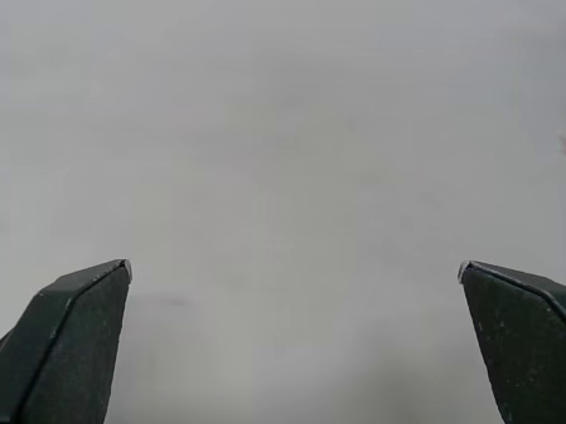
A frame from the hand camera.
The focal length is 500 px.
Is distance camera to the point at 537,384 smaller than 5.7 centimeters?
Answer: no
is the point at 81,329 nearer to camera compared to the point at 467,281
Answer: yes
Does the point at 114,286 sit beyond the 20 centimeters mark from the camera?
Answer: no
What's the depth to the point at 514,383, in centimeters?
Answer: 8.2 centimeters
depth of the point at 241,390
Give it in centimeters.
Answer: 9.3 centimeters
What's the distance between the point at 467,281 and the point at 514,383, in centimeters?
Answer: 2.3 centimeters
